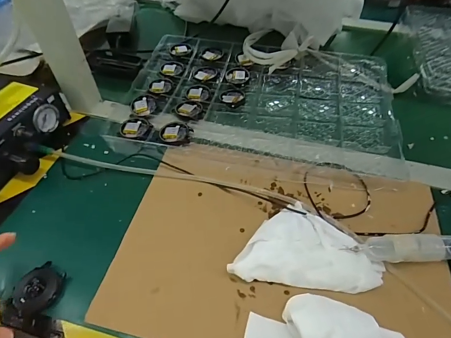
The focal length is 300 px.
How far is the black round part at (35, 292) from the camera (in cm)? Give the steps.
Edges: (14, 307), (65, 273)
Actual span ≈ 6.6 cm
Apparent span = √((65 - 14)² + (307 - 273)²) = 61 px
Distance from the camera = focal length × actual span / apparent span = 300 × 6.6 / 61 = 32.5 cm
